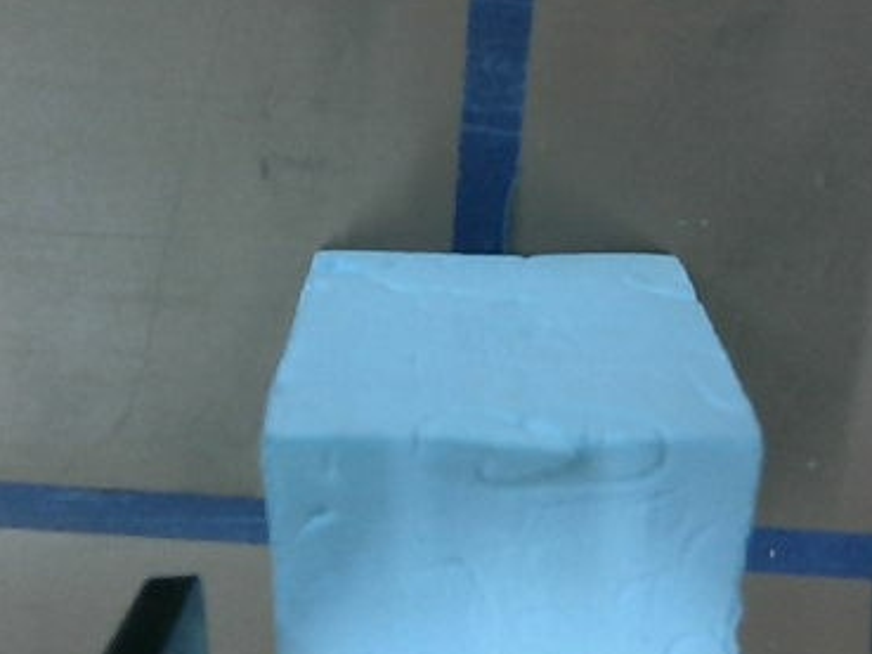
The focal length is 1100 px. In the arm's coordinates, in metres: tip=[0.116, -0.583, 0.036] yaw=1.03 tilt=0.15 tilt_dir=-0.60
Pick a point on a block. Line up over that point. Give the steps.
Block: pixel (504, 506)
Where the gripper would land: (532, 593)
Error right in the picture ≈ -0.005 m
Error up in the picture ≈ 0.027 m
Picture right, in the arm's axes = (cos(yaw), sin(yaw)) = (cos(1.03), sin(1.03)) = (0.515, 0.857)
Picture up, in the arm's axes = (-sin(yaw), cos(yaw)) = (-0.857, 0.515)
Move = error right × picture right + error up × picture up = -0.005 × (0.515, 0.857) + 0.027 × (-0.857, 0.515) = (-0.026, 0.010) m
Goal = tip + move = (0.116, -0.583) + (-0.026, 0.010) = (0.090, -0.573) m
Distance to move = √((-0.026)² + 0.010²) = 0.028 m
Already lined up (within 0.02 m)? 0.028 ≥ 0.02, so no
